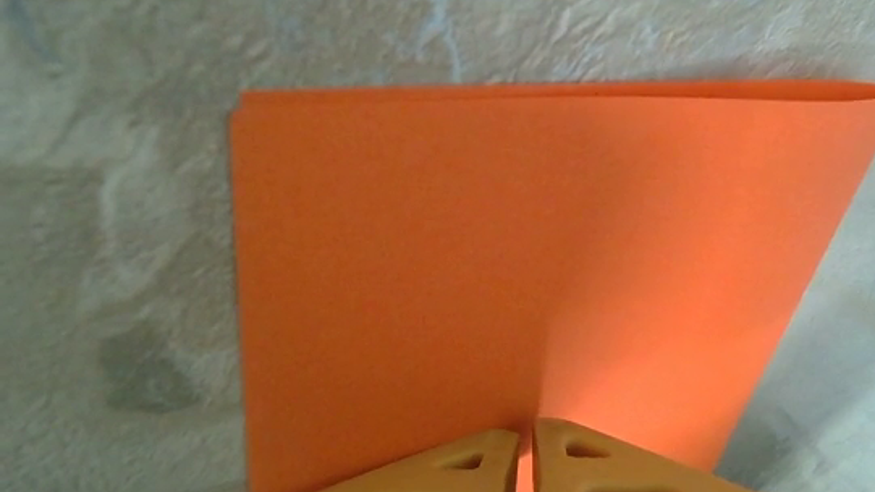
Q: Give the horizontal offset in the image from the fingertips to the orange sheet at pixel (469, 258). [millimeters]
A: 5 mm left
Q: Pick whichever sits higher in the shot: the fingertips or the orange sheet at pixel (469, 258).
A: the orange sheet at pixel (469, 258)
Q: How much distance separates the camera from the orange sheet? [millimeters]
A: about 67 mm
